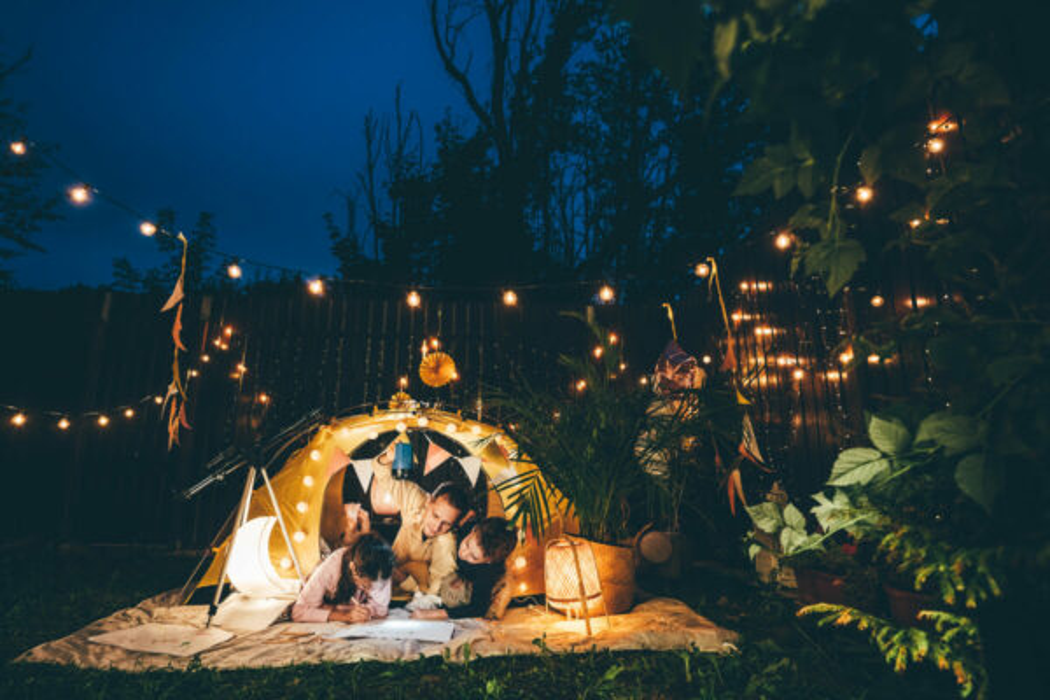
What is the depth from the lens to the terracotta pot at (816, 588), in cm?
198.2
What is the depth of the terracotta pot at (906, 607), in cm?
150.6
